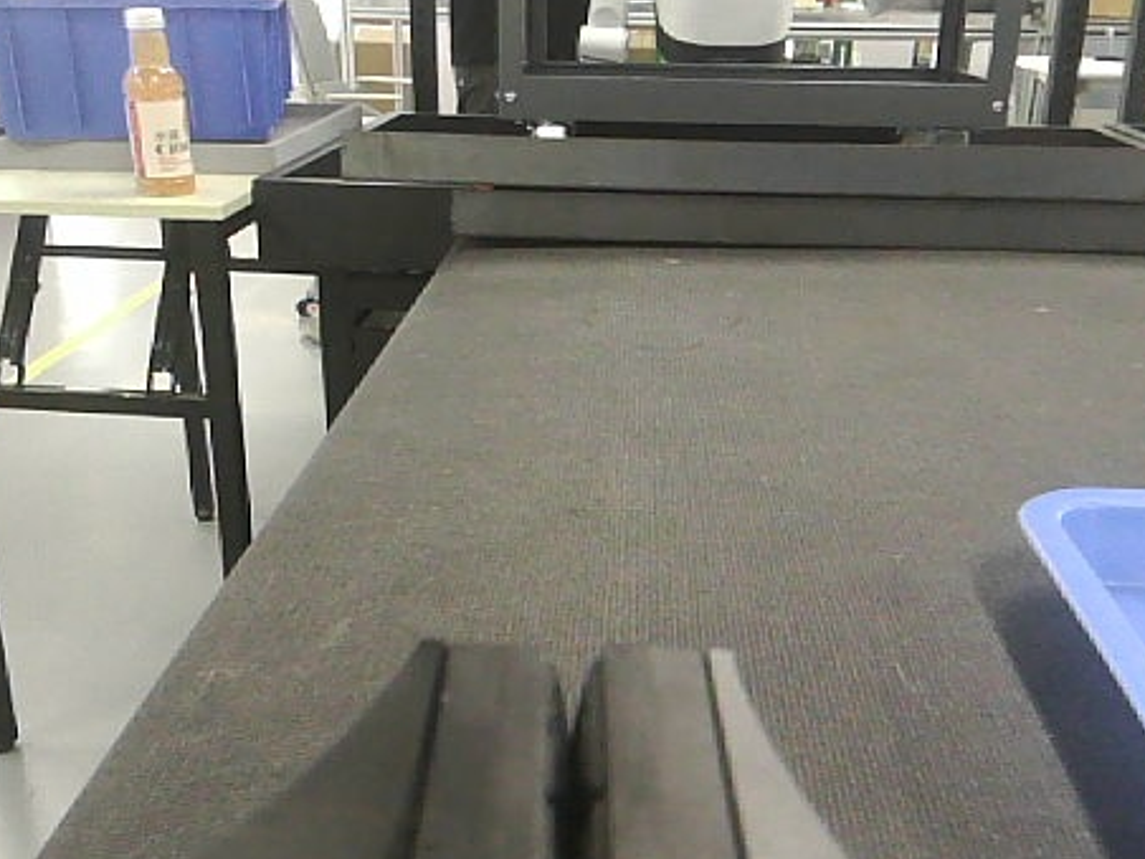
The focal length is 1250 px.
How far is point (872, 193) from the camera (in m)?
0.93
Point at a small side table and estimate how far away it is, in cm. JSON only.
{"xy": [56, 196], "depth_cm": 126.0}
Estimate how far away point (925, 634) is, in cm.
42.6
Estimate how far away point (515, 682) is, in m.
0.10
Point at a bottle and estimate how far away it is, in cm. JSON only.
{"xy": [158, 102], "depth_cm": 118.3}
